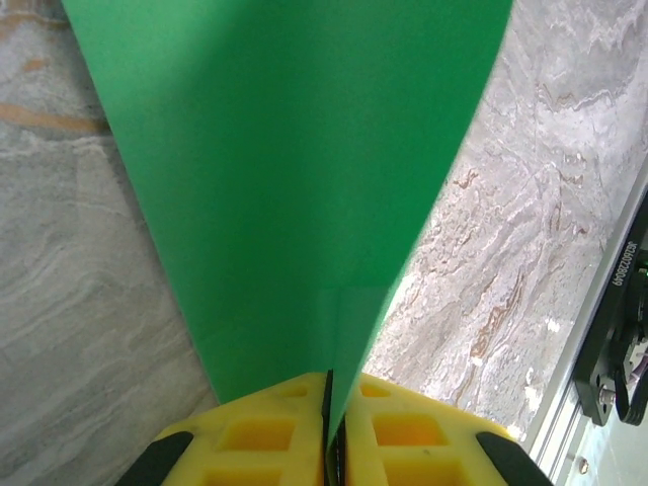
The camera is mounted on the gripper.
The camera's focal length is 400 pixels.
more distant of the point at x=594, y=130 / the point at x=509, y=206	the point at x=594, y=130
camera range to the point at x=152, y=171	7.3 centimetres
depth to the point at x=166, y=297	7.9 centimetres
